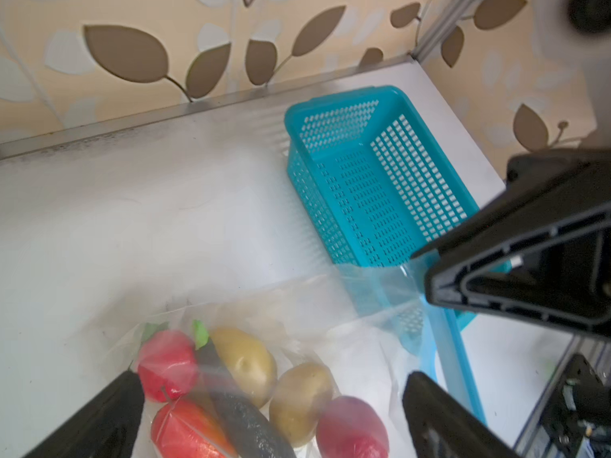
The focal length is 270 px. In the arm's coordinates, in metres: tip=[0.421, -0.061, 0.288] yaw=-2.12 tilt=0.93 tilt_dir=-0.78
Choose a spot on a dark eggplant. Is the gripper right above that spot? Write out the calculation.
Dark eggplant: pixel (265, 450)
Going straight down, the gripper lands at: (206, 373)
Gap right in the picture ~ 0.049 m
Gap up in the picture ~ -0.057 m
Picture right, in the arm's axes = (cos(yaw), sin(yaw)) = (cos(-2.12), sin(-2.12)) = (-0.522, -0.853)
Picture up, in the arm's axes = (-sin(yaw), cos(yaw)) = (0.853, -0.522)
Move = gap right * picture right + gap up * picture up = 0.049 * (-0.522, -0.853) + (-0.057) * (0.853, -0.522) = (-0.074, -0.012) m
Target = tip + move = (0.421, -0.061) + (-0.074, -0.012) = (0.347, -0.073) m
Distance to move = sqrt((-0.074)**2 + (-0.012)**2) = 0.075 m
Lined up (within 0.02 m)? 0.075 >= 0.02, so no
